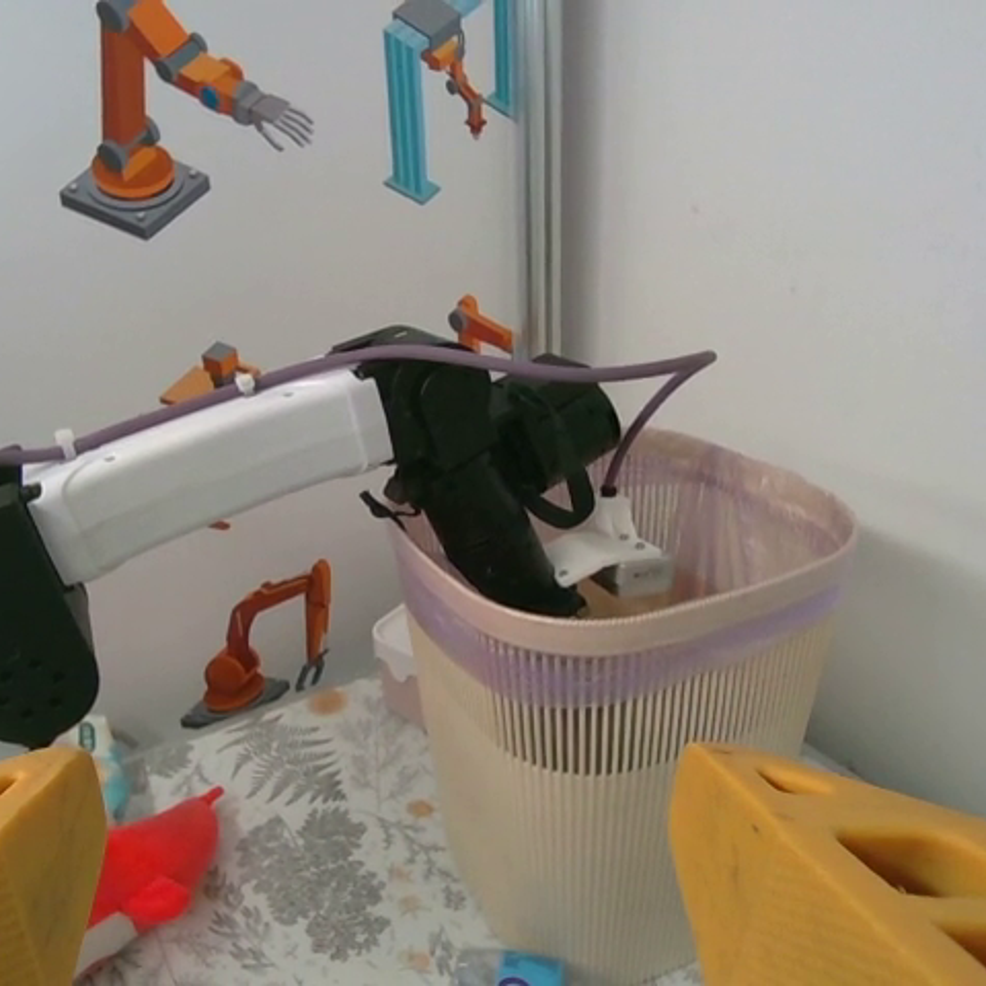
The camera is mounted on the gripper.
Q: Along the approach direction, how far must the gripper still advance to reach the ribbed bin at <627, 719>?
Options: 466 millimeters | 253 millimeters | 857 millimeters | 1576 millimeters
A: 253 millimeters
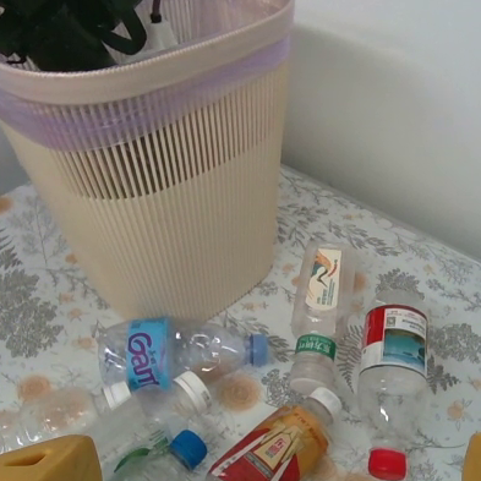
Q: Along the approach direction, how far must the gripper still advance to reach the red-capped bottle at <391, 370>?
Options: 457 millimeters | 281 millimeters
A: 281 millimeters
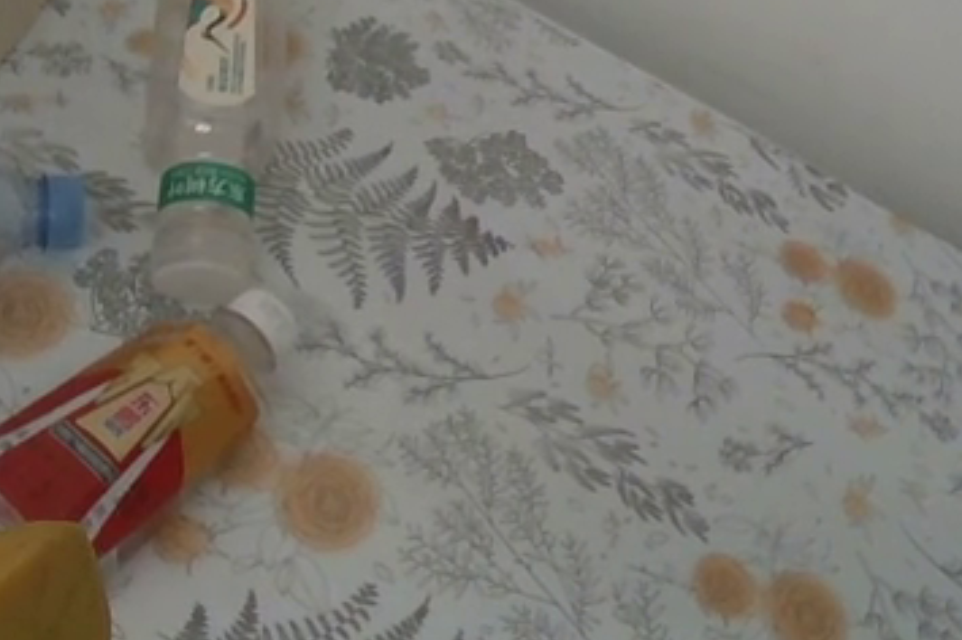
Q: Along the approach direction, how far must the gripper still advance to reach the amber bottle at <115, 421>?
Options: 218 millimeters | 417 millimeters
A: 218 millimeters
